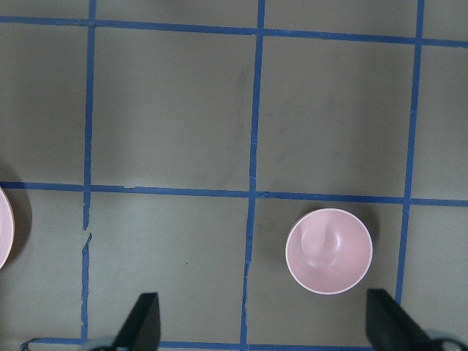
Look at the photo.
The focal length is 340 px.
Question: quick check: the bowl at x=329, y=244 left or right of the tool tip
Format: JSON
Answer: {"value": "right"}

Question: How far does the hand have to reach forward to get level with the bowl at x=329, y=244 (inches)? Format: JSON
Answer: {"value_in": 13.6}

